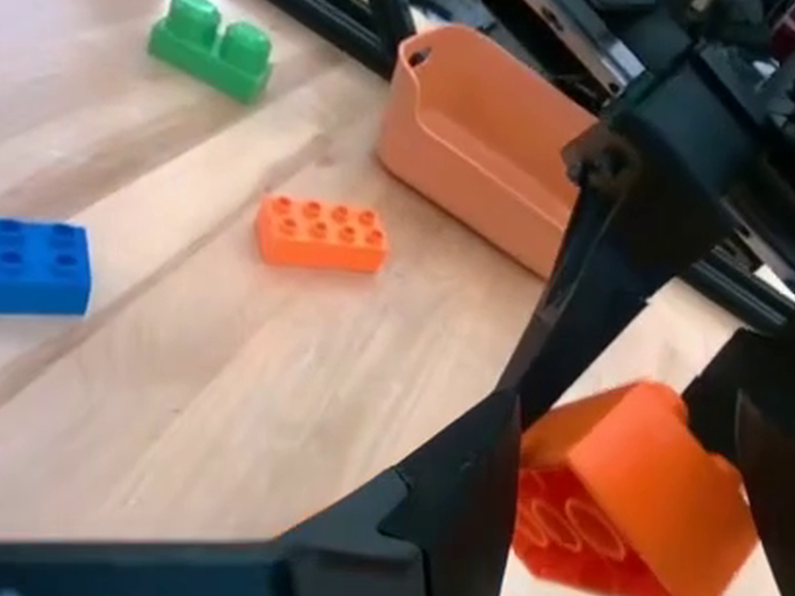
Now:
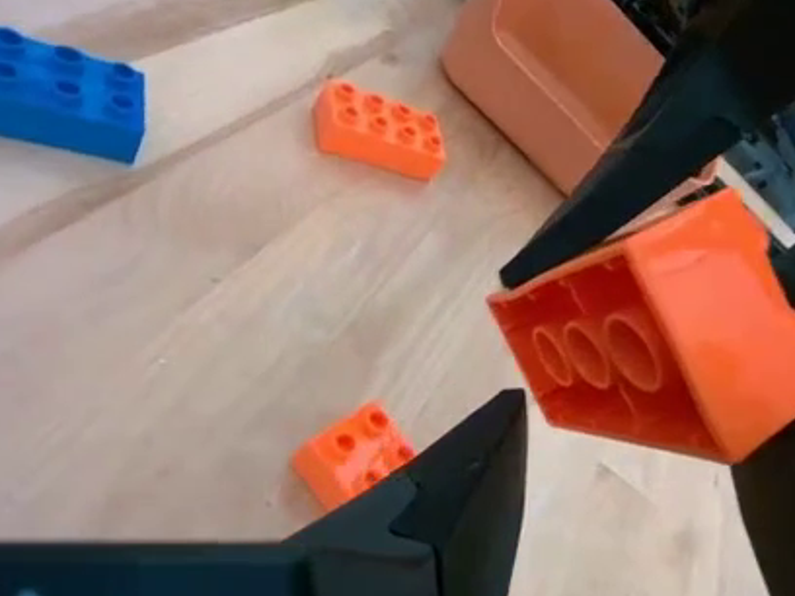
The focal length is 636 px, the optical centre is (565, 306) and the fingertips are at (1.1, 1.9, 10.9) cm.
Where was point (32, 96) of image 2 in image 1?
out of view
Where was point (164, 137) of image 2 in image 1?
[111, 282]
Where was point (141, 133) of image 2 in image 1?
[88, 285]
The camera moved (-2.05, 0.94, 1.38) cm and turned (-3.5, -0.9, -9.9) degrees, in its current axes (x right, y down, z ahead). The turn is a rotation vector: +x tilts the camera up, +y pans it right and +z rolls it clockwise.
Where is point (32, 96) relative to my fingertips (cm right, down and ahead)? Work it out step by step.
Same point in image 1: out of view, so can't triangulate
Depth: about 20.9 cm
Right of the camera: about -17.7 cm
Down from the camera: about -7.0 cm
Offset = (right, down, depth) - fingertips = (-17.7, -7.0, 20.9) - (1.1, 1.9, 10.9) = (-18.8, -8.9, 10.0) cm
Between the fingers? no
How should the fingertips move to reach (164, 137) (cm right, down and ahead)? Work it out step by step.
Same point in image 1: (111, 282)
Lens distortion: small
Corrected for the turn = (111, 282) rotated by (3.5, 0.9, 9.9) degrees = (137, 167)
Shift in y = 167 - 137 = 30 px
Pixels from centre = 167 - 306 = -139 px
Depth = (focal length * move down - pixels from centre * move ahead) / shift = (636 * 0.94 - (-139) * 1.38) / 30 = (597.84 - (-191.82)) / 30 = 789.66 / 30 = 26.3 cm
Right of the camera: about -16.8 cm
Down from the camera: about -7.1 cm
Offset = (right, down, depth) - fingertips = (-16.8, -7.1, 26.3) - (1.1, 1.9, 10.9) = (-17.9, -9.0, 15.4) cm
Between the fingers? no
